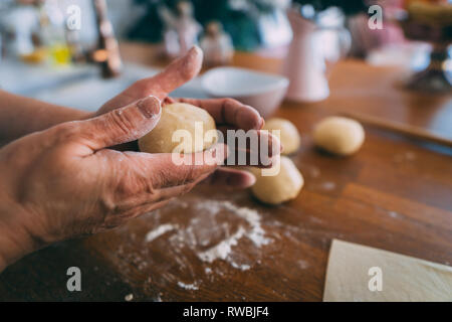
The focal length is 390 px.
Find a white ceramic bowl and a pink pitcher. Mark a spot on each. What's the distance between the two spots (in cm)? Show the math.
White ceramic bowl: at (246, 88), depth ≈ 77.5 cm
Pink pitcher: at (312, 57), depth ≈ 85.4 cm
Difference across the image ≈ 17.2 cm
Depth difference = 85.4 − 77.5 = 7.9 cm
Total distance = √(difference across the image² + depth difference²) = √(17.2² + 7.9²) = 18.9 cm
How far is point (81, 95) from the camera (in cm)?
109.5
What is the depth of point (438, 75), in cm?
94.9
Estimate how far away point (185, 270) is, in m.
0.478
